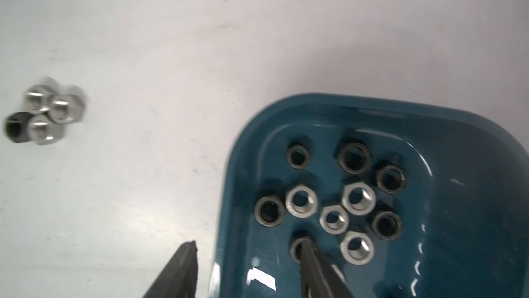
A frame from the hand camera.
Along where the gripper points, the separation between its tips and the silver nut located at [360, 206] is 68 mm.
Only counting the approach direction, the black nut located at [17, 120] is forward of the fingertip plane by 116 mm.
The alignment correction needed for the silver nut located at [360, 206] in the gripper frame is 80 mm right and 43 mm down.
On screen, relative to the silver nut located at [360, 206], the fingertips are lower.
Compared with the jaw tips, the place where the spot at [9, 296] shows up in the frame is lower.
